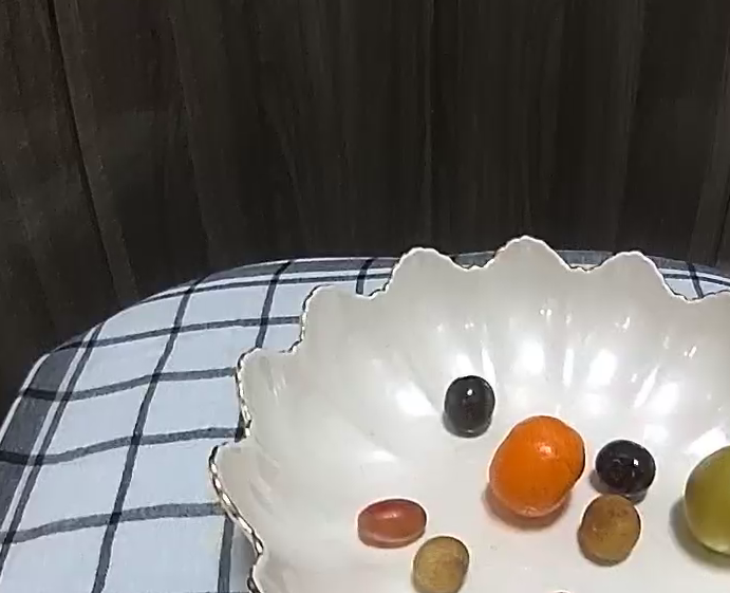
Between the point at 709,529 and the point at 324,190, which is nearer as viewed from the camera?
the point at 709,529

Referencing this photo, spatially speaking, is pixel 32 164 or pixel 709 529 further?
pixel 32 164

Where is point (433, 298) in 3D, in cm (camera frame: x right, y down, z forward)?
(3.7, 0.1, 35.2)

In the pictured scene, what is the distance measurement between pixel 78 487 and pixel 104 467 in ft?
0.06

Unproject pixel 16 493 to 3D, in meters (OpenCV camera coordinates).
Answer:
(-0.192, 0.095, 0.306)

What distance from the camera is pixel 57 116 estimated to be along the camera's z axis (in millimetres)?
489

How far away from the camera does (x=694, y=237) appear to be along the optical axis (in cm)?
61.0

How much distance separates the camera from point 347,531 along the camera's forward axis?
266 mm

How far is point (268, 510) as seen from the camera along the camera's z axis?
23.8 cm

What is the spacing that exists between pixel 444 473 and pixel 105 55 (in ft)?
1.45

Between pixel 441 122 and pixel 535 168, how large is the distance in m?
0.14

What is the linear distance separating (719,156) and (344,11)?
1.337ft

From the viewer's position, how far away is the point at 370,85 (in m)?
0.72

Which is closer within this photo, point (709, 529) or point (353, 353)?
point (709, 529)

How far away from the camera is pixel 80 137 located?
510 millimetres

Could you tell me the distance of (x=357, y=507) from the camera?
28.0 cm

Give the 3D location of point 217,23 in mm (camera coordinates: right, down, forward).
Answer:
(-138, -262, 566)

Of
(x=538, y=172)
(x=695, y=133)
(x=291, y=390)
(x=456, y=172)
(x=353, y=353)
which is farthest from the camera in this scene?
(x=456, y=172)

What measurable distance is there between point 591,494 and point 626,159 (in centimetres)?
46.2

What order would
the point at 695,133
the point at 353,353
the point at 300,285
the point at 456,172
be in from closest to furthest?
the point at 353,353 < the point at 300,285 < the point at 695,133 < the point at 456,172

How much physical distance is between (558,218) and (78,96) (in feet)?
1.71

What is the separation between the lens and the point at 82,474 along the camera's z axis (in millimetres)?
318

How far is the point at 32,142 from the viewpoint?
480mm
